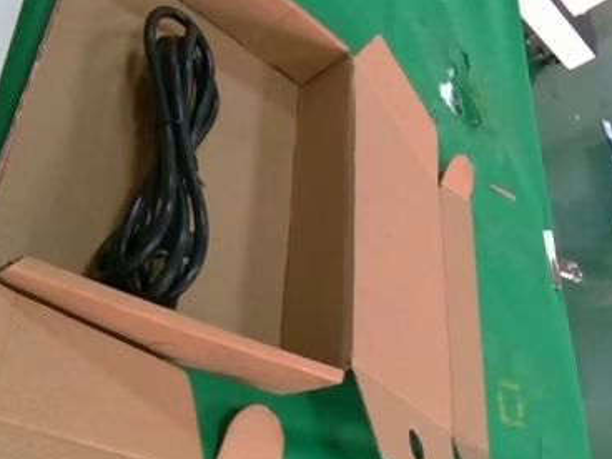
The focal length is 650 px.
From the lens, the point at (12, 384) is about 9.8 inches away.
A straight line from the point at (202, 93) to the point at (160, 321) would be 6.5 inches long.
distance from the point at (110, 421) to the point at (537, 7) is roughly 115.2 inches
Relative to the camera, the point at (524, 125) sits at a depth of 31.9 inches.
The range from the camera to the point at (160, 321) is 11.1 inches.
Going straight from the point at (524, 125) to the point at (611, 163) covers 131.5 inches.
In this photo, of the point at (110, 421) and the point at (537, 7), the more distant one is the point at (537, 7).
